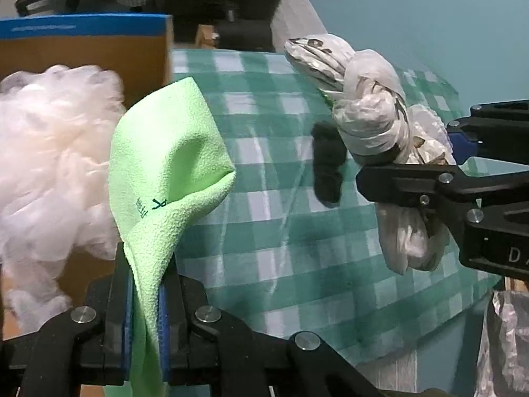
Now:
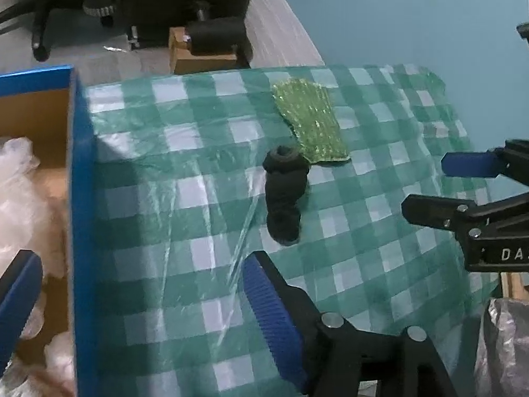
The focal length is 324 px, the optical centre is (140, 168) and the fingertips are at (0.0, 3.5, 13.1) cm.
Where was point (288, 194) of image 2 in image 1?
[333, 158]
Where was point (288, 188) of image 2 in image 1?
[333, 154]
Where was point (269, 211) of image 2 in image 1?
[315, 174]
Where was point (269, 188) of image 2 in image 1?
[316, 153]
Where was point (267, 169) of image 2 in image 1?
[315, 136]
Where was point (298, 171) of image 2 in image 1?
[340, 141]
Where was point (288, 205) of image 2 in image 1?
[332, 169]
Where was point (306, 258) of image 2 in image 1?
[345, 221]
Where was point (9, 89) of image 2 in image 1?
[100, 29]
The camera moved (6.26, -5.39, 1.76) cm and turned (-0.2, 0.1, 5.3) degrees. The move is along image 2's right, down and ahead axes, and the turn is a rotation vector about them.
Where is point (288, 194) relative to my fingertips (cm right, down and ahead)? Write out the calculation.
Same point in image 1: (333, 158)
Lens distortion: too large to triangulate
Estimated depth ≈ 27.7 cm
Right of the camera ≈ 13.6 cm
Down from the camera ≈ 2.4 cm
Offset = (right, down, depth) − fingertips = (13.6, 2.4, 27.7) − (0.0, 3.5, 13.1) = (13.6, -1.1, 14.6) cm
If I closed now, would that point be between the fingertips? no
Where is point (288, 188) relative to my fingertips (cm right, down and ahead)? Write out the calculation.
Same point in image 1: (333, 154)
Lens distortion: too large to triangulate
Estimated depth ≈ 27.6 cm
Right of the camera ≈ 13.6 cm
Down from the camera ≈ 1.9 cm
Offset = (right, down, depth) − fingertips = (13.6, 1.9, 27.6) − (0.0, 3.5, 13.1) = (13.6, -1.6, 14.5) cm
If I closed now, would that point be between the fingertips? no
